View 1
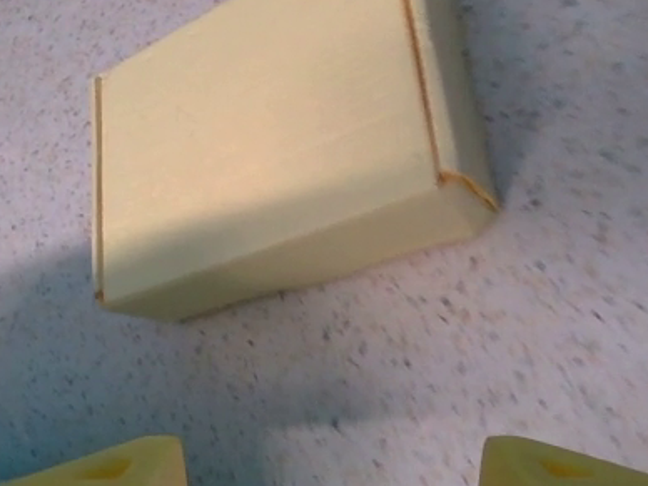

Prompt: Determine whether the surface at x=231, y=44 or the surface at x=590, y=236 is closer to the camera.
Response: Should be the surface at x=590, y=236.

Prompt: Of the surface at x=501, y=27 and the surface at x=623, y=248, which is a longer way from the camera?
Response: The surface at x=501, y=27 is further.

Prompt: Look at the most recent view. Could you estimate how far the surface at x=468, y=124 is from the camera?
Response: Around 20.3 cm.

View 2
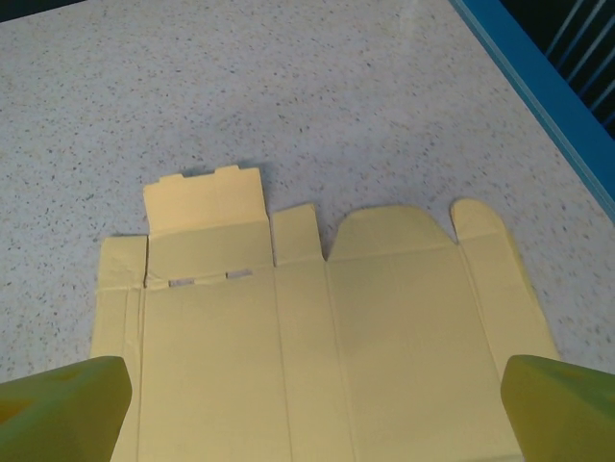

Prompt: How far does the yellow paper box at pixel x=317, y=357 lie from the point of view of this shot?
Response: Close to 25.9 cm.

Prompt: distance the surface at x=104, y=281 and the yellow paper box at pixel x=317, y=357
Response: Roughly 17.7 cm in a straight line.

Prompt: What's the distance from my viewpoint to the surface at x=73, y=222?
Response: Roughly 31.9 cm from the viewpoint.

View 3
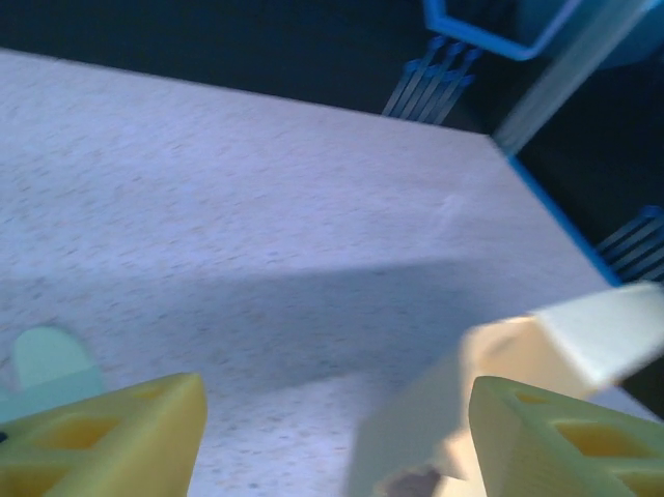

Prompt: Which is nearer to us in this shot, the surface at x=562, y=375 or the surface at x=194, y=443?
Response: The surface at x=194, y=443 is closer to the camera.

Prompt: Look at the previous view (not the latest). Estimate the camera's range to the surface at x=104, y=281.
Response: Approximately 29.4 cm.

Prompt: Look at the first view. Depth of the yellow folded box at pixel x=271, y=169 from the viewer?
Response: Roughly 21.5 cm.

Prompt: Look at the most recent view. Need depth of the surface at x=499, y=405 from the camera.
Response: Estimated at 7.8 cm.

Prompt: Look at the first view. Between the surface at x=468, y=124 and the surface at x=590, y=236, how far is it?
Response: 5.0 cm or so.

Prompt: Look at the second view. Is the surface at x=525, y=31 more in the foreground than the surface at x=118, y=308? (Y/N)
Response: N

